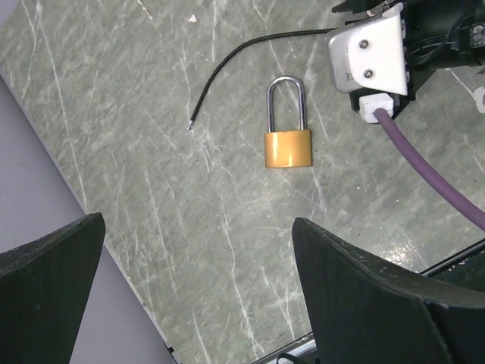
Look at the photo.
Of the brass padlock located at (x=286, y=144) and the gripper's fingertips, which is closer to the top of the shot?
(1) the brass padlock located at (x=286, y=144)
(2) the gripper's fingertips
(1) the brass padlock located at (x=286, y=144)
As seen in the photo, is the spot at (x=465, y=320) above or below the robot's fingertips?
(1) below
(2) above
(1) below
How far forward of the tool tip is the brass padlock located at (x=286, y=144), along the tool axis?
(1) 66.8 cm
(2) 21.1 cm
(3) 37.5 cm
(2) 21.1 cm
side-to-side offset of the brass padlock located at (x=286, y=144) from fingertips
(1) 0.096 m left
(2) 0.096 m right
(2) 0.096 m right
